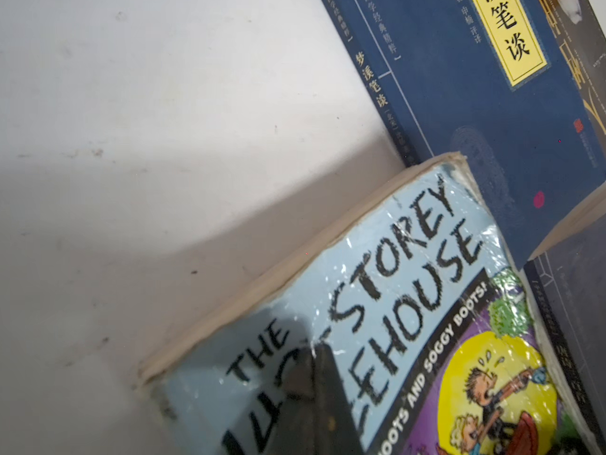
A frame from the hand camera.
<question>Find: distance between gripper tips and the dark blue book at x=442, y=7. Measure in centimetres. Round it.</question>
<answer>17 centimetres</answer>
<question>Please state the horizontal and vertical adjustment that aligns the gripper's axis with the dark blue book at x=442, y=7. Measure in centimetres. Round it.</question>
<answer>7 centimetres right, then 9 centimetres up</answer>
